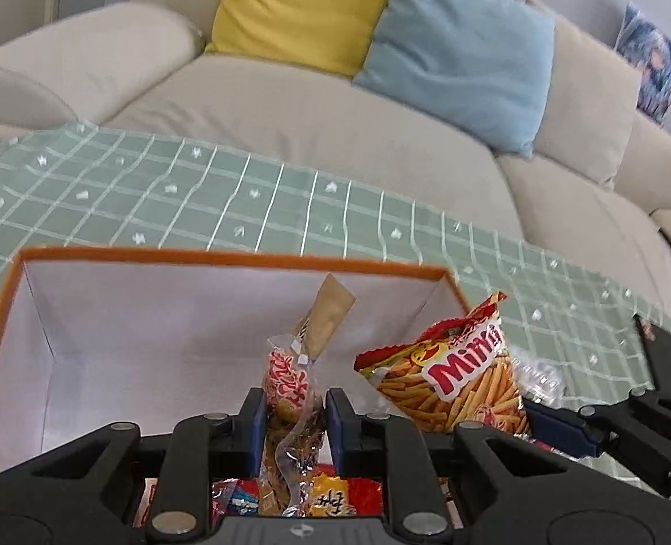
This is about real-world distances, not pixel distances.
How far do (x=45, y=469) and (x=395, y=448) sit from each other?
0.075m

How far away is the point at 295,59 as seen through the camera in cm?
89.7

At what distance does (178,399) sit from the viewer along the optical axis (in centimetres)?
28.8

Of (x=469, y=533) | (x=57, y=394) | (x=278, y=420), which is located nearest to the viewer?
(x=469, y=533)

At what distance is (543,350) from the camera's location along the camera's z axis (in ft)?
1.518

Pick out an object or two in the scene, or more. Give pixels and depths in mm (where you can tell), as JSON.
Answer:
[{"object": "green checked cloth", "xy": [185, 190], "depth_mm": 475}, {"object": "orange-rimmed white box", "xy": [219, 257], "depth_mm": 250}, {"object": "Mimi bag", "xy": [448, 379], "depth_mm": 169}, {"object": "clear snack bag", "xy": [290, 390]}, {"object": "beige sofa", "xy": [299, 110], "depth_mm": 713}, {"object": "blue cushion", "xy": [459, 42], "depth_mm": 826}]

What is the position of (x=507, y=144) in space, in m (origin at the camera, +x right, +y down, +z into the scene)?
(0.397, -0.294, 0.896)

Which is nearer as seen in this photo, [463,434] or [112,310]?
[463,434]

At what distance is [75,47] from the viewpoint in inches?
23.02

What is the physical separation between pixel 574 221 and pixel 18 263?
0.880 meters

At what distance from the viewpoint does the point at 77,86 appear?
54.5cm

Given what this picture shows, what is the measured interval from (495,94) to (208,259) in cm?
84.7

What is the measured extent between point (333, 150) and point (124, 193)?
32.1 cm

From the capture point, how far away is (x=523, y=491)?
2.50 inches

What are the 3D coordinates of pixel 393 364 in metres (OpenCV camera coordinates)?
(0.025, 0.038, 0.178)

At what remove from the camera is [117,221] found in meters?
0.403

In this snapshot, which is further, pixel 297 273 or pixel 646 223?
pixel 646 223

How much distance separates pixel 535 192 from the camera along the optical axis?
792mm
